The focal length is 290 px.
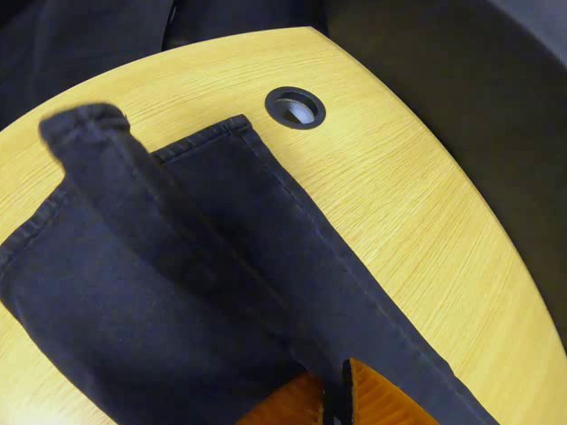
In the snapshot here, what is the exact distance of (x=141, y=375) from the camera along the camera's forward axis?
0.116 meters

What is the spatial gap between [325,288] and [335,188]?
8.1 centimetres

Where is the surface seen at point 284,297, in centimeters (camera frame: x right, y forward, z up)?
(-0.1, 15.4, -5.4)

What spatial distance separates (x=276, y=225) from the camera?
170 millimetres

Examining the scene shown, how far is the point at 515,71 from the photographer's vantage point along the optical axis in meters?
0.143

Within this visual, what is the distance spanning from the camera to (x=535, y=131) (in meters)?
0.160

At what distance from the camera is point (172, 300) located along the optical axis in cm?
13.7

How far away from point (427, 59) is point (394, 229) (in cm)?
18.5

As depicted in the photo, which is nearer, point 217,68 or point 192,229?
point 192,229

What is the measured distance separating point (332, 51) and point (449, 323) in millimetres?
337

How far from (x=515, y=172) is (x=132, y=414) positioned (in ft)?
1.174

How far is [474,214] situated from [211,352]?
0.870ft

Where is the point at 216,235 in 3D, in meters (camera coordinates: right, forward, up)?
(-0.038, 0.157, -0.014)

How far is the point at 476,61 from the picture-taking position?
0.546 ft

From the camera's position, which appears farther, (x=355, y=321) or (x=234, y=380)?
(x=355, y=321)

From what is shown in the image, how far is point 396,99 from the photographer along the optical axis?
27.1 centimetres

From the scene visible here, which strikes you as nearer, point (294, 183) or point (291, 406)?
point (291, 406)

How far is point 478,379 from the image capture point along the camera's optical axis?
0.547ft

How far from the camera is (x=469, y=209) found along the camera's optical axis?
9.36 inches

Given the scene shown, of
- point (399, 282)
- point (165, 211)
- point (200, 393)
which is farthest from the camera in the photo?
point (399, 282)

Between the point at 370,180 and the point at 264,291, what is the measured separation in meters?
0.126

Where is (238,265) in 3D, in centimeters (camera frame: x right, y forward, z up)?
(-2.5, 15.5, -3.2)

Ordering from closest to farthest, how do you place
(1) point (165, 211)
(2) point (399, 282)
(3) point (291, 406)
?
(3) point (291, 406) → (1) point (165, 211) → (2) point (399, 282)
